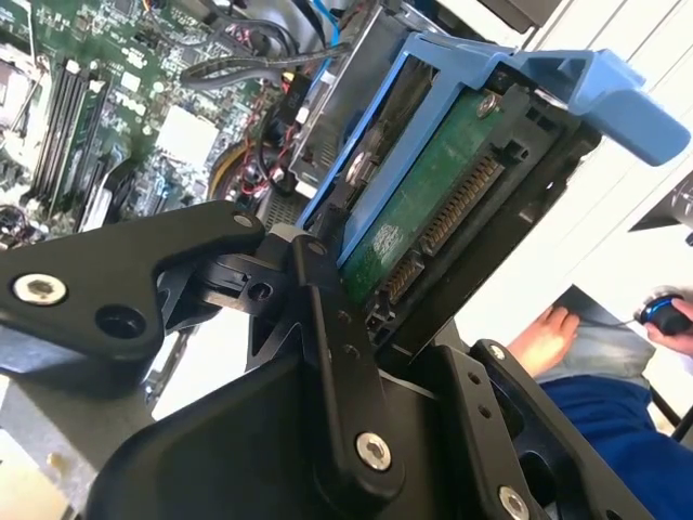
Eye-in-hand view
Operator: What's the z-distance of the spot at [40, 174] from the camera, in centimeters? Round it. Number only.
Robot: 40
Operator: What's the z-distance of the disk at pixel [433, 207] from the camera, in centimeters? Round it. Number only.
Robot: 10
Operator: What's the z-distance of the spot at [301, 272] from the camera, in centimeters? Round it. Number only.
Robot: 10
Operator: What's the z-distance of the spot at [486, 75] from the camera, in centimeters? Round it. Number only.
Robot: 10
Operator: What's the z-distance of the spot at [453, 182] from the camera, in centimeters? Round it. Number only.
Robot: 10
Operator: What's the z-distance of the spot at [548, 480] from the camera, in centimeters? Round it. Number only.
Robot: 10
